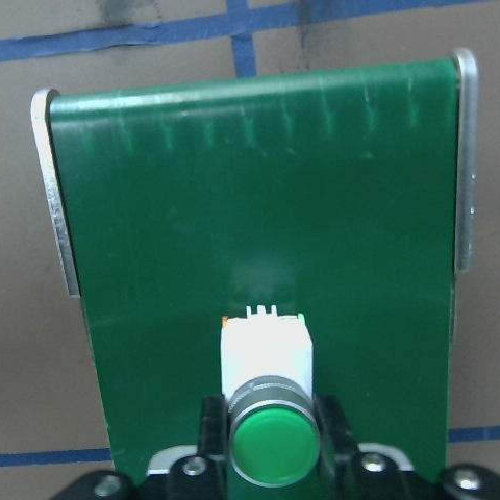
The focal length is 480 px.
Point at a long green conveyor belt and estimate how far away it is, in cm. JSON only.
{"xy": [292, 192], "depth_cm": 18.3}
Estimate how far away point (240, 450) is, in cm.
14.3
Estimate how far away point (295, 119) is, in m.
0.176
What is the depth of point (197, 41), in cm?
23.4
